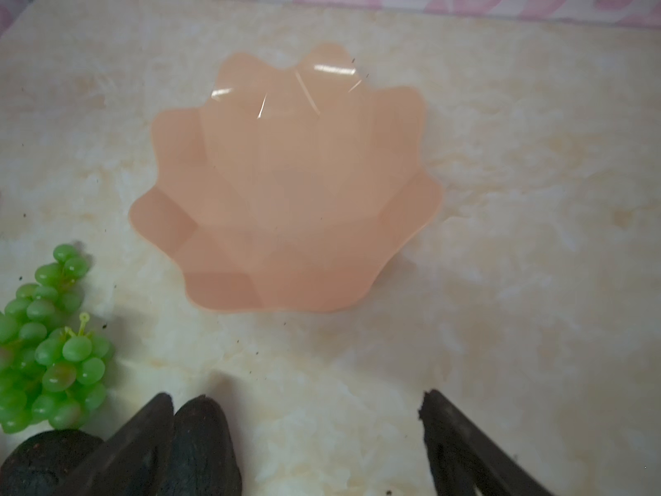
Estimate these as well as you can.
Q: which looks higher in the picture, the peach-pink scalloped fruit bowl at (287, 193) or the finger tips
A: the peach-pink scalloped fruit bowl at (287, 193)
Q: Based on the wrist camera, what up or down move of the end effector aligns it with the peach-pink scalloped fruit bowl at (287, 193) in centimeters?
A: up 0.5 centimetres
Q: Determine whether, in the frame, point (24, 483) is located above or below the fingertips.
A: below
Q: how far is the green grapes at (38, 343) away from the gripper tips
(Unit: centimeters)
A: 25.1 centimetres
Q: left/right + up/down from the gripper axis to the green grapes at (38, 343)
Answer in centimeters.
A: left 21.0 centimetres and down 8.3 centimetres
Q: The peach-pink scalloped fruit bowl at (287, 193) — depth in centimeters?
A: 28.2 centimetres
